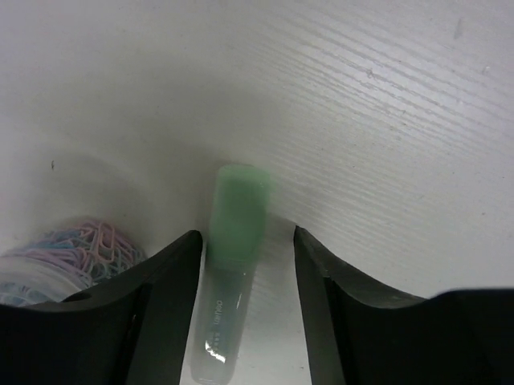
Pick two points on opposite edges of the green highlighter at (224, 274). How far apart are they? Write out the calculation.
True span ≈ 2.3 cm
Opposite edges: (204, 272), (252, 279)
Span in the image = sqrt((252 - 204)^2 + (279 - 272)^2) = 49 px
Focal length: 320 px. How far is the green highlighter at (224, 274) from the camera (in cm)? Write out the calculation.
Depth = focal length * true span / span in the image = 320 * 2.3 / 49 = 15.0 cm
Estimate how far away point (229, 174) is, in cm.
13.9
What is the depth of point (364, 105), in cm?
13.4
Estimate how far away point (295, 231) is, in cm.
14.2
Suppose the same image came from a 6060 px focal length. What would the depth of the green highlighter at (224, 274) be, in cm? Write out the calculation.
Depth = focal length * true span / span in the image = 6060 * 2.3 / 49 = 284.4 cm
